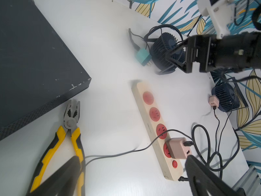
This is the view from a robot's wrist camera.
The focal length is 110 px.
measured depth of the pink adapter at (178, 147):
25.2 cm
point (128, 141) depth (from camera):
26.6 cm
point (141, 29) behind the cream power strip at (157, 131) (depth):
16.6 cm
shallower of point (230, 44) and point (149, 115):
point (230, 44)
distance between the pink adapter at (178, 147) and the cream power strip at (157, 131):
5.7 cm
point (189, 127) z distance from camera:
39.5 cm
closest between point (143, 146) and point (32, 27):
point (32, 27)
